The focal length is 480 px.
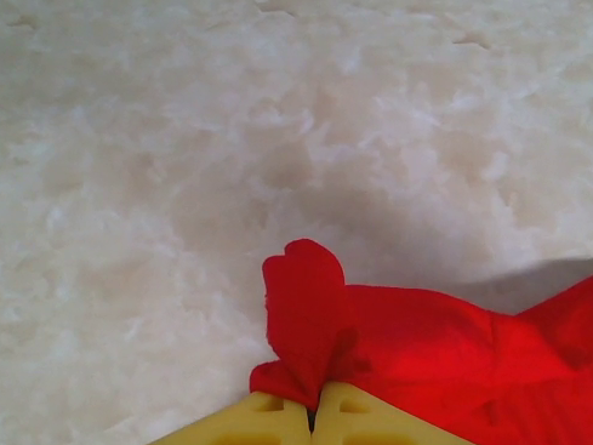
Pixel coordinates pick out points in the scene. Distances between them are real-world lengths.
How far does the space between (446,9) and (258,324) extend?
0.945 ft

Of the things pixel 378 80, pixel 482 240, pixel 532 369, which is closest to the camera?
pixel 532 369

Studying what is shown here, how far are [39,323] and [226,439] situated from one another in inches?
12.75

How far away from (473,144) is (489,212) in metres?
0.053

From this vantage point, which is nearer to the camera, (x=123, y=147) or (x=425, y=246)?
(x=425, y=246)

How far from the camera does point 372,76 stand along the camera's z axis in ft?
1.221

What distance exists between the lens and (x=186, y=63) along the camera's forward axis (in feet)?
1.262

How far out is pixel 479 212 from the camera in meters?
0.341

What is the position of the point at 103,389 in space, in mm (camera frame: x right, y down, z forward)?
(-133, 115, 328)

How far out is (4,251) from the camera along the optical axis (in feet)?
1.170

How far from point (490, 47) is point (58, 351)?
1.294ft

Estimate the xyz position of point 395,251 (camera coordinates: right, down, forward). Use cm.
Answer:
(7.1, 2.1, 33.8)

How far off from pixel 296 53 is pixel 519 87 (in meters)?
0.175

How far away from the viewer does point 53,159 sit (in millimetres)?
372

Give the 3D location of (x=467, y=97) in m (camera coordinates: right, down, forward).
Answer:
(0.131, -0.096, 0.363)

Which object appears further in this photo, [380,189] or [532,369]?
[380,189]

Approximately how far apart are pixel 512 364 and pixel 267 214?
19.4 cm

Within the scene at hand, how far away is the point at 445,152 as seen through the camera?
13.93 inches

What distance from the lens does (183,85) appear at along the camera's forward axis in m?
0.380

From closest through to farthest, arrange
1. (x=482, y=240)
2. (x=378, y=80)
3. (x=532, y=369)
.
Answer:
1. (x=532, y=369)
2. (x=482, y=240)
3. (x=378, y=80)

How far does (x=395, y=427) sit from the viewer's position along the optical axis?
72mm

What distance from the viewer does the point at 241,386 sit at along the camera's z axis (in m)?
0.323

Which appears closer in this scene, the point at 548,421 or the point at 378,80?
the point at 548,421
